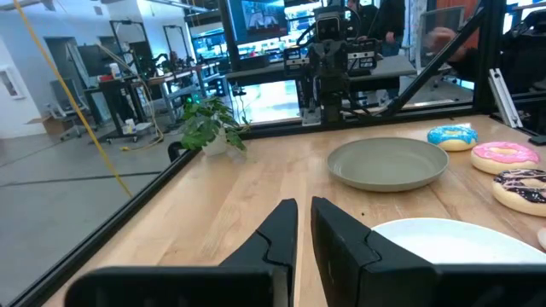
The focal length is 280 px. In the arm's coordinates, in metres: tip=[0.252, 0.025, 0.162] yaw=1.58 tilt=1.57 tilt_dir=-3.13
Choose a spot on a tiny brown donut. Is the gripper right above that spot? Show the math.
Tiny brown donut: pixel (518, 183)
Where the gripper would land: below the picture
Offset right in the picture ≈ 0.272 m
Offset up in the picture ≈ 0.212 m
Picture right, in the arm's axes = (cos(yaw), sin(yaw)) = (cos(1.58), sin(1.58)) = (-0.009, 1.000)
Picture up, in the arm's axes = (-sin(yaw), cos(yaw)) = (-1.000, -0.009)
Move = offset right · picture right + offset up · picture up = 0.272 · (-0.009, 1.000) + 0.212 · (-1.000, -0.009) = (-0.214, 0.270) m
Goal = tip + move = (0.252, 0.025) + (-0.214, 0.270) = (0.038, 0.295) m
Distance to move = √((-0.214)² + 0.270²) = 0.345 m
Lined up (within 0.02 m)? 0.345 ≥ 0.02, so no
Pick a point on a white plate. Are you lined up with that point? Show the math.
White plate: pixel (446, 241)
Where the gripper would land: below the picture
Offset right in the picture ≈ 0.154 m
Offset up in the picture ≈ 0.156 m
Picture right, in the arm's axes = (cos(yaw), sin(yaw)) = (cos(1.58), sin(1.58)) = (-0.009, 1.000)
Picture up, in the arm's axes = (-sin(yaw), cos(yaw)) = (-1.000, -0.009)
Move = offset right · picture right + offset up · picture up = 0.154 · (-0.009, 1.000) + 0.156 · (-1.000, -0.009) = (-0.157, 0.153) m
Goal = tip + move = (0.252, 0.025) + (-0.157, 0.153) = (0.095, 0.178) m
Distance to move = √((-0.157)² + 0.153²) = 0.219 m
Lined up (within 0.02 m)? 0.219 ≥ 0.02, so no
